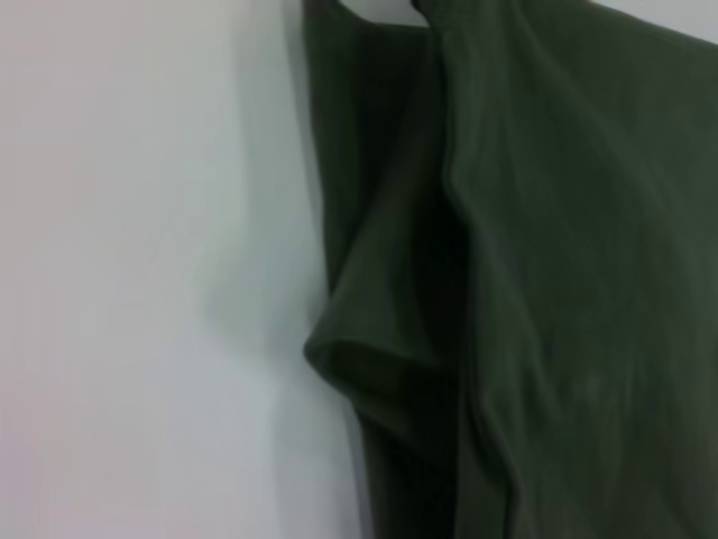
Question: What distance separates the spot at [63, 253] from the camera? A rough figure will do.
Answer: About 17 cm from the camera.

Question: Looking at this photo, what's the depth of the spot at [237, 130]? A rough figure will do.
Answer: I'd estimate 21 cm.

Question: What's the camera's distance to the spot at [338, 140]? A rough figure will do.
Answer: 21 cm.

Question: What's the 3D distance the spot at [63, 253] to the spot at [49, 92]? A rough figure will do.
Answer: About 4 cm apart.

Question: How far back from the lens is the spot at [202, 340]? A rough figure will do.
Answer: 18 cm.

